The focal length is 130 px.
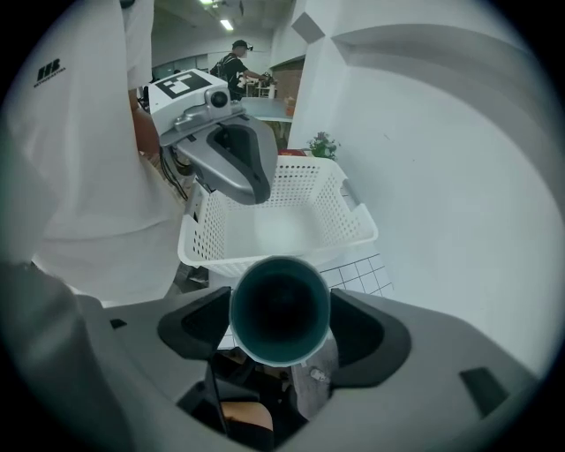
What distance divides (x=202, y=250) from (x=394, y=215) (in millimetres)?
723

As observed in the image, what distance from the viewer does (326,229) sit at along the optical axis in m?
0.435

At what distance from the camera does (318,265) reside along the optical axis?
16.92 inches

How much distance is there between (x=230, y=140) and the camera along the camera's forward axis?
129mm

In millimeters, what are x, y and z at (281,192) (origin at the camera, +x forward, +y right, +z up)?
(447, -7, 108)

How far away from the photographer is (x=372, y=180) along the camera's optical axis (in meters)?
0.620

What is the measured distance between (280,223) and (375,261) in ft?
1.342

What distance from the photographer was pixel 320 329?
0.076 m

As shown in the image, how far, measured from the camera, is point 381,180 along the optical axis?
56.1 cm

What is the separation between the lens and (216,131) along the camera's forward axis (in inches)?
4.38

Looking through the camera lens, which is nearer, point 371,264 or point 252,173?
point 252,173

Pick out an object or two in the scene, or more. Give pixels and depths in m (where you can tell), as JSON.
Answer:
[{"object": "white-tiled worktop", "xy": [358, 275], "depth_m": 0.427}, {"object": "plain white wall", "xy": [442, 159]}, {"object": "white shirt", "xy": [71, 141]}, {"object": "black-and-white marker cube", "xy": [181, 86]}, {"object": "dark teal cup", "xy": [279, 304]}, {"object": "white perforated plastic basket", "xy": [349, 236], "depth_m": 0.336}]

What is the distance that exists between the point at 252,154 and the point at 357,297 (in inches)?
5.29

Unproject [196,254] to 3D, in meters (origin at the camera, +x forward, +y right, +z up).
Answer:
(0.229, -0.167, -0.058)

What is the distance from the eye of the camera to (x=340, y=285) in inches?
15.85

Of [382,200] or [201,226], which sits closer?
[201,226]

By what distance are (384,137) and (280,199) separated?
2.018 feet

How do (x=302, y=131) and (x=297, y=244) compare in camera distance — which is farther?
(x=302, y=131)
